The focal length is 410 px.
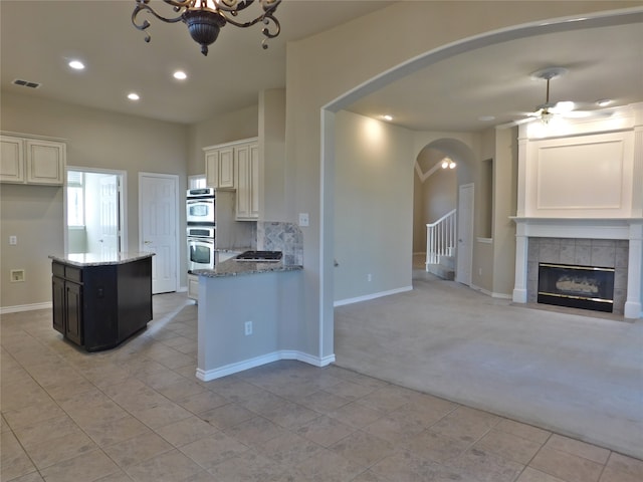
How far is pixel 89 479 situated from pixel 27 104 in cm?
560

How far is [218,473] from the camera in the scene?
2.09 meters

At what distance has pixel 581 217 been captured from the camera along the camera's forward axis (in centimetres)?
593

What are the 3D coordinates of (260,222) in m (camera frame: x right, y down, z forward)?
(-0.70, -0.21, 4.65)

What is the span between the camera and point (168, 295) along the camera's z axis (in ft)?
22.8

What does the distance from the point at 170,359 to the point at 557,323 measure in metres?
4.71

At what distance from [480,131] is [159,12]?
5794 mm

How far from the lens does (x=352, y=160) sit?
618 centimetres

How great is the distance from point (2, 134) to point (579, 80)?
23.0ft

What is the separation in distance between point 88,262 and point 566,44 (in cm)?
481

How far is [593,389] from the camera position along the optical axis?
3.19 meters

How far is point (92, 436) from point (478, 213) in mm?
6873

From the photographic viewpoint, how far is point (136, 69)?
15.1 ft

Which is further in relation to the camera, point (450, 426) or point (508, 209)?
point (508, 209)

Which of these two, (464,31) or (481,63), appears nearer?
(464,31)

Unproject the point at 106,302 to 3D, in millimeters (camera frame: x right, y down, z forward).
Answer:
(-2139, 616, 4043)

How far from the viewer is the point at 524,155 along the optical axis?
6.41 m

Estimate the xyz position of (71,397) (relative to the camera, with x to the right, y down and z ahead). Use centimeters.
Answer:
(-186, 116, 302)

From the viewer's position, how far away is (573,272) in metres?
6.21

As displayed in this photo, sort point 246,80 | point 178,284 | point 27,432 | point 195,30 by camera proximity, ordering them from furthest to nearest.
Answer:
point 178,284
point 246,80
point 27,432
point 195,30

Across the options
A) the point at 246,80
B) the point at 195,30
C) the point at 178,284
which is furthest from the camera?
the point at 178,284

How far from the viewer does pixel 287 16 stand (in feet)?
10.9

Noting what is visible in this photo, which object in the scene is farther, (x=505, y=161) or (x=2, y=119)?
(x=505, y=161)
